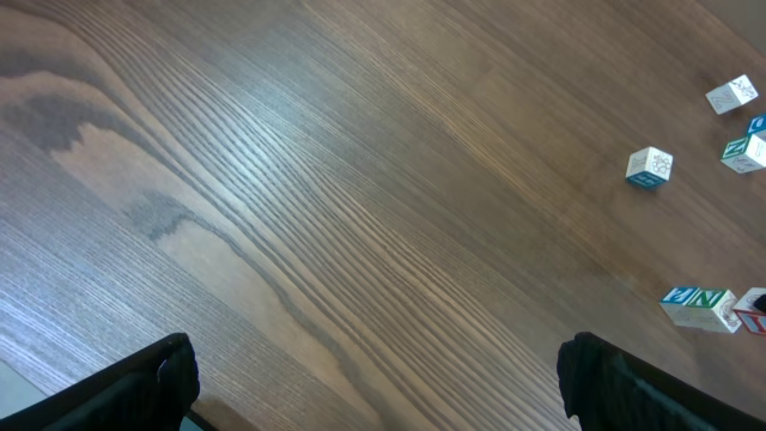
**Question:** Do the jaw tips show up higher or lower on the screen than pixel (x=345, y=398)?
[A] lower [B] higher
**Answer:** B

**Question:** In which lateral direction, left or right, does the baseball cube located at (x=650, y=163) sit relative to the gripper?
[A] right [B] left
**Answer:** A

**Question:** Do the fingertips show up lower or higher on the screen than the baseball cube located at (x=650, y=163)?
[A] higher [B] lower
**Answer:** B

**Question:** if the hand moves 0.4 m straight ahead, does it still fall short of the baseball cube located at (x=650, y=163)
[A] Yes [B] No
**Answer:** B

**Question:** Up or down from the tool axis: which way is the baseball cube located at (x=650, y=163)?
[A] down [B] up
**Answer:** A

